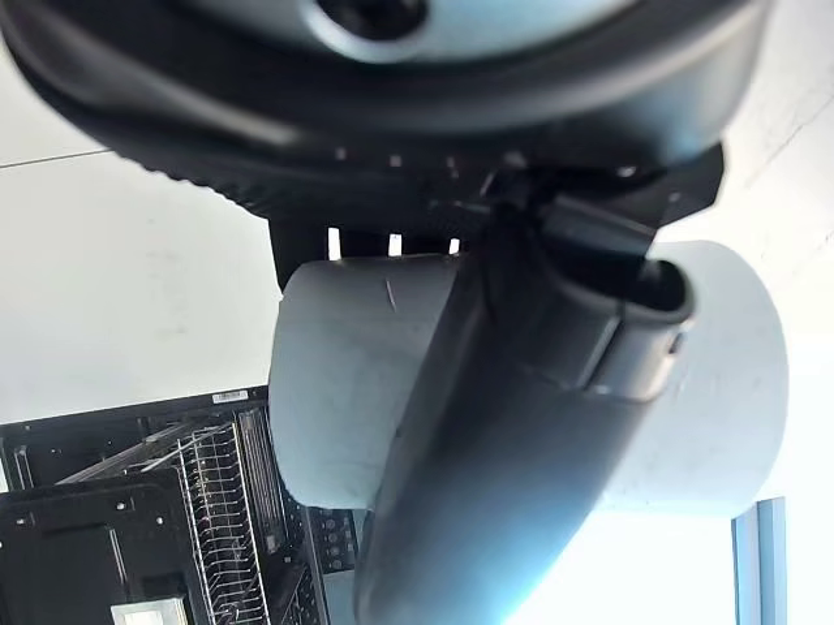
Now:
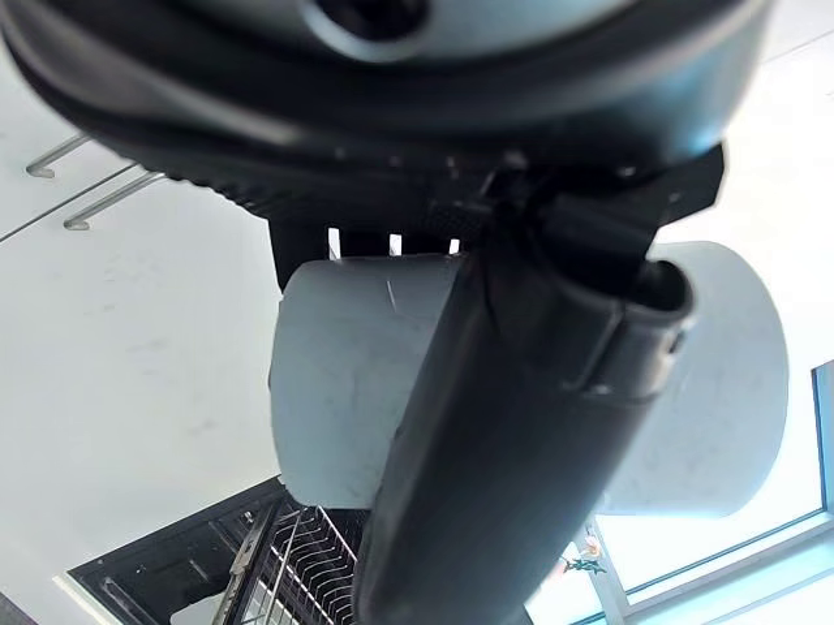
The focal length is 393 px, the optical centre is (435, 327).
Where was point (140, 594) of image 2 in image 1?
[45, 467]
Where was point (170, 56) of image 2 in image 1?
on the gripper
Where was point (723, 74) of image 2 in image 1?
on the gripper
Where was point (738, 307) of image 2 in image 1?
moved
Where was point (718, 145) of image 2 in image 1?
on the gripper
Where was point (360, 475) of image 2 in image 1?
moved
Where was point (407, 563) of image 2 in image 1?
on the gripper
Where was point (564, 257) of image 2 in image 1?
on the gripper
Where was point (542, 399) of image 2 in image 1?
on the gripper
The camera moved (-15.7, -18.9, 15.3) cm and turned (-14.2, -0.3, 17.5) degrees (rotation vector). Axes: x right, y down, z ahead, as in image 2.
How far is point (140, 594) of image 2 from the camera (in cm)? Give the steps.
Same point in image 1: (45, 467)
Lens distortion: small
With the camera's turn undone = (45, 467) rotated by (14.2, 0.3, -17.5) degrees = (123, 464)
Shift in y = 464 − 594 = -130 px
Pixels from centre = 464 − 327 = 137 px
Depth = (focal length × move down − pixels from centre × move ahead) / shift = (393 × (-18.9) − 137 × 15.3) / (-130) = (-7427.7 − 2096.1) / (-130) = -9523.8 / (-130) = 73.3 cm
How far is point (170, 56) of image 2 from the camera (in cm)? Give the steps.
Same point in image 1: it moves with the camera, so can't triangulate
Estimated depth ≈ 4.2 cm
